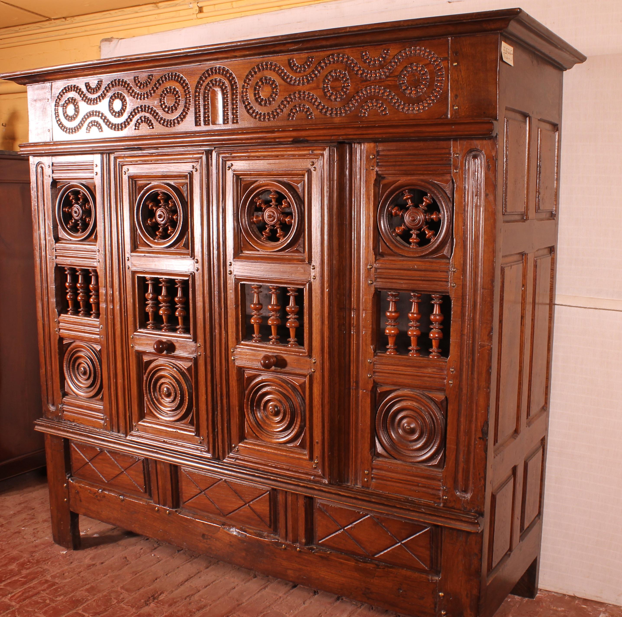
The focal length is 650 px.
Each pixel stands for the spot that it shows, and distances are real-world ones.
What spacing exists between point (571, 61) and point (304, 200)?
1322 mm

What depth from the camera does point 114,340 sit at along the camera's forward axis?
321cm

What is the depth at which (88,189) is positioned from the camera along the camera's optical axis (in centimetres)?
323

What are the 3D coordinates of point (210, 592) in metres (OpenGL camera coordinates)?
(-0.48, -1.35, -3.10)

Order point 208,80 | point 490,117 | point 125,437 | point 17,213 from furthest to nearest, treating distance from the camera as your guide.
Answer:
point 17,213 > point 125,437 > point 208,80 > point 490,117

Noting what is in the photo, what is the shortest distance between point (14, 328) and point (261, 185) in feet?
7.96

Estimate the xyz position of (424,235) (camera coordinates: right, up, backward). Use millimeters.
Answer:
(459, 296, -2643)

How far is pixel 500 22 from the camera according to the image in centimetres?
216

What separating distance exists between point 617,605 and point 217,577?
6.33ft

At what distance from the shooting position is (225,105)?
2.73 m

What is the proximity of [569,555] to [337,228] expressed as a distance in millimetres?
1998

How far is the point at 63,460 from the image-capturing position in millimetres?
3496

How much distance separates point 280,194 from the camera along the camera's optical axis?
295 centimetres

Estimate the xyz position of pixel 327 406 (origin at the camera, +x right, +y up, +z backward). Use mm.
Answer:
(68, -406, -2682)

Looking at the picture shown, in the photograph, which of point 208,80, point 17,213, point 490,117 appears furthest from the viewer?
point 17,213

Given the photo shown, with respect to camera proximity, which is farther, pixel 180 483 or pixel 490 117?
pixel 180 483

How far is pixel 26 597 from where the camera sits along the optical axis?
3080mm

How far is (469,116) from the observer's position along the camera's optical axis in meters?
2.27

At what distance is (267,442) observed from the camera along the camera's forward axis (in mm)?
2887

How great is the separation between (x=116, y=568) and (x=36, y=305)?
1.73 metres

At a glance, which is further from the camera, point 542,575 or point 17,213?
point 17,213

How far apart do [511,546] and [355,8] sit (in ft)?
8.90
